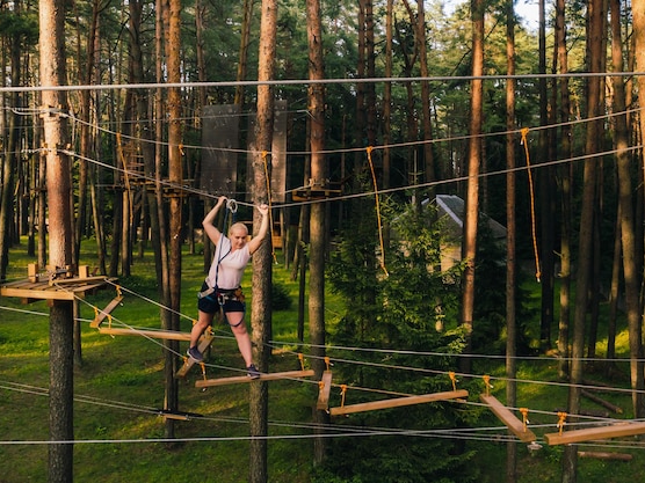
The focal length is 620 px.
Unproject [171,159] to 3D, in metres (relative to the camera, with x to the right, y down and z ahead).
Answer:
(-3.35, -1.83, 13.82)

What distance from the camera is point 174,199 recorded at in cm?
1414

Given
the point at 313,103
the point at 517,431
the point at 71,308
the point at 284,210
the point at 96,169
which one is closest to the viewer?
the point at 517,431

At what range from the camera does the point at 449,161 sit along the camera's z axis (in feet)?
167

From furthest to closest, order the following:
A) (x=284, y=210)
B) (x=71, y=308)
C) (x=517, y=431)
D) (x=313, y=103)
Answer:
(x=284, y=210)
(x=313, y=103)
(x=71, y=308)
(x=517, y=431)

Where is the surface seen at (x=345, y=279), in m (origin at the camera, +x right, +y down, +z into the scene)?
(0.48, 0.82, 13.33)

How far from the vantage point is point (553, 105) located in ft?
62.1

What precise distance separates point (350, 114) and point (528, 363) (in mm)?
19165

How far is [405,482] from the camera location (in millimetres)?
11843

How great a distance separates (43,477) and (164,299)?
15.0 ft

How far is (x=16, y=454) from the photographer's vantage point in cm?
1438

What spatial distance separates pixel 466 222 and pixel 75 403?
11215 millimetres

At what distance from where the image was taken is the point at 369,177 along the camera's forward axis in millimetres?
14338

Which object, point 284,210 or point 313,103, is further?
point 284,210

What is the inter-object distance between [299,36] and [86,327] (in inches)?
678

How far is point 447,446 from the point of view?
41.5 ft

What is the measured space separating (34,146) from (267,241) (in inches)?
1193

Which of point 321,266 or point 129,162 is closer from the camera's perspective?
point 321,266

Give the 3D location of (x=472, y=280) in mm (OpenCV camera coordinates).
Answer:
(3325, 873, 13771)

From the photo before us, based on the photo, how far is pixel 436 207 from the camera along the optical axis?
13.6 m

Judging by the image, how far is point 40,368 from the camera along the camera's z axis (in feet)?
59.6

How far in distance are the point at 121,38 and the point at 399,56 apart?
46.9 feet

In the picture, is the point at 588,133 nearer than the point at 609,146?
Yes
